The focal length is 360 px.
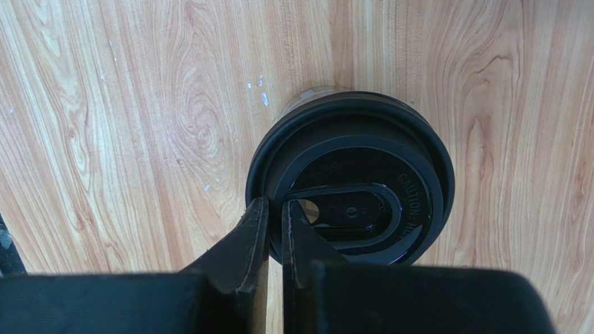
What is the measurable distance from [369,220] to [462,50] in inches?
5.98

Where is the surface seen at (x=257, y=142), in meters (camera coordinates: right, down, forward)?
(-0.028, -0.017, 0.256)

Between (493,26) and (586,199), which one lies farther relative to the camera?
(586,199)

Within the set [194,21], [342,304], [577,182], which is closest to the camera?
[342,304]

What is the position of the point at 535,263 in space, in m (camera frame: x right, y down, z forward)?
(0.197, 0.080, 0.314)

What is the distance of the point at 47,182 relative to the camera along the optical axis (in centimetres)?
25.5

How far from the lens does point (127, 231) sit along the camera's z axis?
27.5 centimetres

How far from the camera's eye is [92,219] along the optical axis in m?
0.269

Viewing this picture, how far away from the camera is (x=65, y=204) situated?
263 millimetres

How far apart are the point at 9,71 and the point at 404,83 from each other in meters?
0.261

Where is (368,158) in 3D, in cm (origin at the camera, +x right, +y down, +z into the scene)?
(2.8, -0.3, 14.4)

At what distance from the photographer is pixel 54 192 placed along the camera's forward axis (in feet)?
0.848

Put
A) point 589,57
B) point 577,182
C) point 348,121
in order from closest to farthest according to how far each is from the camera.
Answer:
1. point 348,121
2. point 589,57
3. point 577,182

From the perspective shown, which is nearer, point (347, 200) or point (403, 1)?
point (347, 200)

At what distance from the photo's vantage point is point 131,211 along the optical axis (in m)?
0.269

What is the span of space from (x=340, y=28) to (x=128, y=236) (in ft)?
0.718

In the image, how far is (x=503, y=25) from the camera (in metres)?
0.238

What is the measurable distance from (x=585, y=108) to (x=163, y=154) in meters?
0.298

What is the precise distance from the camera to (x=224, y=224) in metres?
0.279

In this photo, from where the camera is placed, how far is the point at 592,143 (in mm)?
275

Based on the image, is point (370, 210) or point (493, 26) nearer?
point (370, 210)

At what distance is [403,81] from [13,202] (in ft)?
0.974

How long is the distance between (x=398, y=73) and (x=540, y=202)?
157 millimetres
